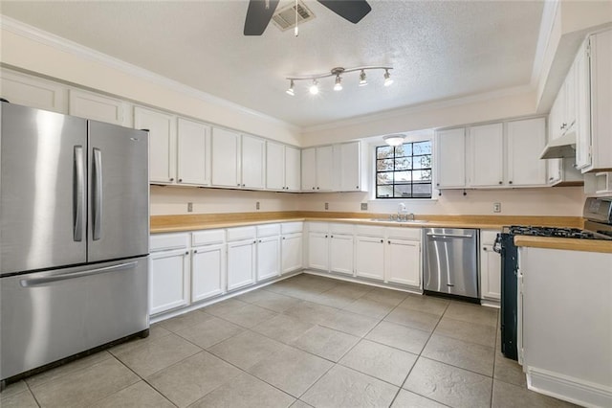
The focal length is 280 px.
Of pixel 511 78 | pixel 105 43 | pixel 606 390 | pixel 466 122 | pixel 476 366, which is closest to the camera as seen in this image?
pixel 606 390

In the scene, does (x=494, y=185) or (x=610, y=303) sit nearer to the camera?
(x=610, y=303)

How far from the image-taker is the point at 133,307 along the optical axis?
8.06 feet

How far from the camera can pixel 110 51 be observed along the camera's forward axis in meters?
2.60

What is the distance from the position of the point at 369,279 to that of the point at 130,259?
306 centimetres

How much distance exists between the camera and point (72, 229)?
212 cm

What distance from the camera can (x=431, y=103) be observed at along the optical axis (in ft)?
12.6

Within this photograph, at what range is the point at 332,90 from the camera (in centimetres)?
346

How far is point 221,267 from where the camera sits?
135 inches

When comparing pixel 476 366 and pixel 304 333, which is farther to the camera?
pixel 304 333

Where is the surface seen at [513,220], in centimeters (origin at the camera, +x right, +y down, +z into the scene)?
(270, 22, 361)

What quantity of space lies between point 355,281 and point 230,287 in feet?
6.15

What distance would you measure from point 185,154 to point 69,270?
1719 millimetres

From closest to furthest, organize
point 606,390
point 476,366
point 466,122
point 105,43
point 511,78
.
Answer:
point 606,390, point 476,366, point 105,43, point 511,78, point 466,122

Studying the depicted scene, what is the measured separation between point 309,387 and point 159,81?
3.32m

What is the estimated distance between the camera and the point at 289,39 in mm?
2381

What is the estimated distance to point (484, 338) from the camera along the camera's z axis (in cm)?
249

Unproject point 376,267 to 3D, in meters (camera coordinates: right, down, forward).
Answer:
(1.02, 0.93, 4.04)

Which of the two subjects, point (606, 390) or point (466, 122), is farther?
point (466, 122)

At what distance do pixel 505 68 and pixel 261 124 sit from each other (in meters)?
3.20

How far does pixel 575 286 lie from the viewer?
174 cm

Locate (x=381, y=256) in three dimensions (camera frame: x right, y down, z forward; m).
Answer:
(1.08, 0.75, 4.01)

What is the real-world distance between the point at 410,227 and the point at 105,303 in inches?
135
